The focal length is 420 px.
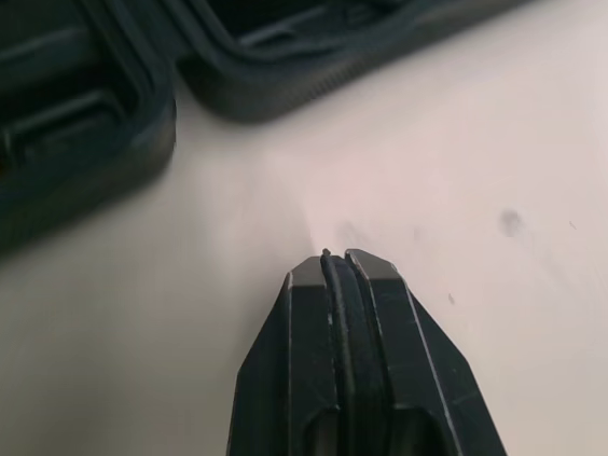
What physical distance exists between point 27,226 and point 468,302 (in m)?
0.11

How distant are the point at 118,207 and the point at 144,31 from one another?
0.05 meters

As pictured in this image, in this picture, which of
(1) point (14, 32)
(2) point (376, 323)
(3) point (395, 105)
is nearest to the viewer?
(2) point (376, 323)

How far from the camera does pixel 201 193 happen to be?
11.7cm

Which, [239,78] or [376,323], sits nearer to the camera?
[376,323]

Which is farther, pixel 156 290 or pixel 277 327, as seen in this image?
pixel 156 290

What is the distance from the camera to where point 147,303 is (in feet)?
0.35

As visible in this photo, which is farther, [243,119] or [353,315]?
[243,119]

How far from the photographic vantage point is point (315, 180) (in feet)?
0.41

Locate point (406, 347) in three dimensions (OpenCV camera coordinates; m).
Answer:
(0.015, 0.018, 0.062)

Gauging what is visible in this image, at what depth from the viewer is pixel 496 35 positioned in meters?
0.16

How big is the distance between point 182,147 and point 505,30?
129 mm

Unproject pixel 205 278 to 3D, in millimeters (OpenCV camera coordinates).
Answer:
(-26, 13, 111)

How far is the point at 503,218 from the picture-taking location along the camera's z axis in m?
0.13

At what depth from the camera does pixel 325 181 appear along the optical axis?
12.6 cm

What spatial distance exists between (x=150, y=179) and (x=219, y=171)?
19 millimetres

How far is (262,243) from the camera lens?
11.7 cm

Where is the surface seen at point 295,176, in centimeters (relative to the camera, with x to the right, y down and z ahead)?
(-0.2, -1.5, 12.4)

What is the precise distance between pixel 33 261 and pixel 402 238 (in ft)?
0.32

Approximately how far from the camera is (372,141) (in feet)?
0.43

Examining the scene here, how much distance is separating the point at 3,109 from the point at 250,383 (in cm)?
9.5

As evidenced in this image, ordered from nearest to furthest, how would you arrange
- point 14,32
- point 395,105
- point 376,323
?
point 376,323 → point 14,32 → point 395,105

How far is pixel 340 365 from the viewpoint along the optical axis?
0.200ft
